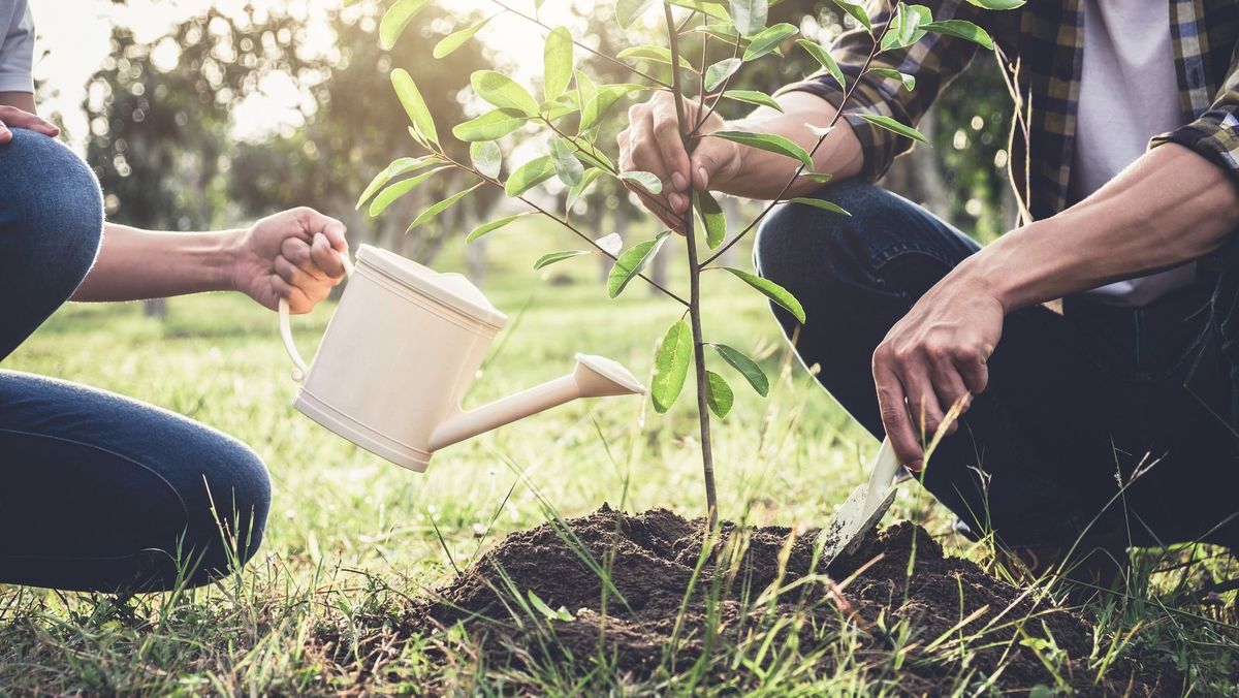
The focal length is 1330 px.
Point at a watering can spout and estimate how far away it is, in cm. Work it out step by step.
Location: (539, 399)
Opposite edges: (430, 438), (628, 371)
Apparent size = sqrt((628 - 430)^2 + (438 - 371)^2) = 209 px
Actual size ≈ 20.5 cm
Depth = focal length * actual size / apparent size = 1330 * 20.5 / 209 = 130.5 cm
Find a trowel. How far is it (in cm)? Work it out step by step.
Location: (861, 507)
Opposite edges: (826, 563), (893, 449)
Apparent size = sqrt((893 - 826)^2 + (563 - 449)^2) = 132 px
Actual size ≈ 12.7 cm
Depth = focal length * actual size / apparent size = 1330 * 12.7 / 132 = 128.0 cm
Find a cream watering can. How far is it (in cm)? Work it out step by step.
Location: (420, 363)
Opposite edges: (284, 346), (643, 390)
Apparent size = sqrt((643 - 284)^2 + (390 - 346)^2) = 362 px
Actual size ≈ 35.5 cm
Depth = focal length * actual size / apparent size = 1330 * 35.5 / 362 = 130.4 cm
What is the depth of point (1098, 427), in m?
1.526
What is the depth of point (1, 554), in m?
1.468
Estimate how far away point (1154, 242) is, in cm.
126.2
